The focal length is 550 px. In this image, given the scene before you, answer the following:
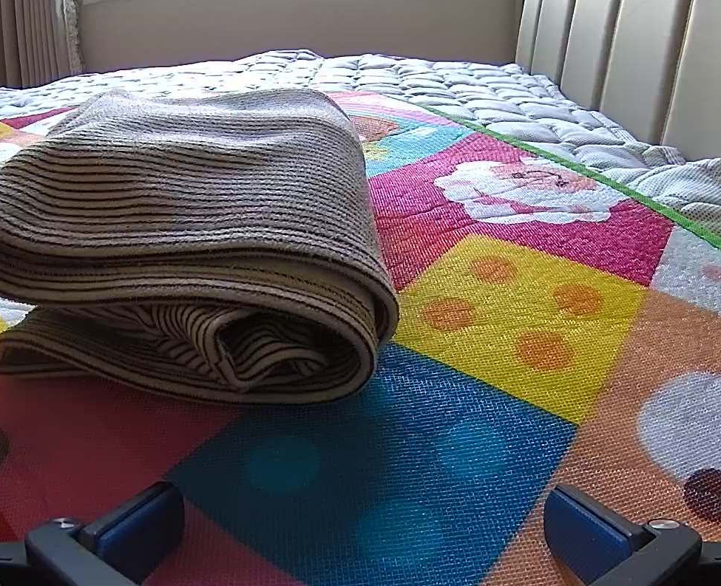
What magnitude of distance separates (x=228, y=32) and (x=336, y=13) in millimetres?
416

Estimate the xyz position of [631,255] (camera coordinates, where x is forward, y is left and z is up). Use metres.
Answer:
(0.258, -0.138, 0.022)

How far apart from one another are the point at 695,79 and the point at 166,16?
78.78 inches

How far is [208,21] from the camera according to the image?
190.5 cm

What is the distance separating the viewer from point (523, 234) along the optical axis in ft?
0.914

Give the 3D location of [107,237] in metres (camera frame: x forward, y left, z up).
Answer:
(0.167, 0.082, 0.020)

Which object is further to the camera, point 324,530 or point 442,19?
point 442,19

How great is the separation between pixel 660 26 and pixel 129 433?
664mm

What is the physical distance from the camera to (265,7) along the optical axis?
1.889 metres

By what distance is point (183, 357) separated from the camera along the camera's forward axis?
0.176 meters

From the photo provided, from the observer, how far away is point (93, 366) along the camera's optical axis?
17.6 cm

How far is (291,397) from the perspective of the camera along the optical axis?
0.173 meters

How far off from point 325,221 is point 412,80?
28.02 inches

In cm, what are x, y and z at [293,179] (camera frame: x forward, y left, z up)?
(20.3, 2.5, 4.3)

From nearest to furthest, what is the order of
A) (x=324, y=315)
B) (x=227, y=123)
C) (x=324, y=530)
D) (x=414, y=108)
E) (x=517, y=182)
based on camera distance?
(x=324, y=530) → (x=324, y=315) → (x=227, y=123) → (x=517, y=182) → (x=414, y=108)

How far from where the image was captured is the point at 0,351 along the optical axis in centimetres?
17.9

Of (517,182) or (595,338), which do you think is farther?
(517,182)

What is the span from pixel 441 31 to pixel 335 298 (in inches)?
80.23

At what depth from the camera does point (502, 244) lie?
0.272 m

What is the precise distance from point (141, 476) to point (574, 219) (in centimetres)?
25.3

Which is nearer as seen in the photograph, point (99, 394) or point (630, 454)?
point (630, 454)

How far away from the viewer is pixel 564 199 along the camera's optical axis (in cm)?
31.8

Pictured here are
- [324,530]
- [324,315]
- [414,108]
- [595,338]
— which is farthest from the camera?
[414,108]
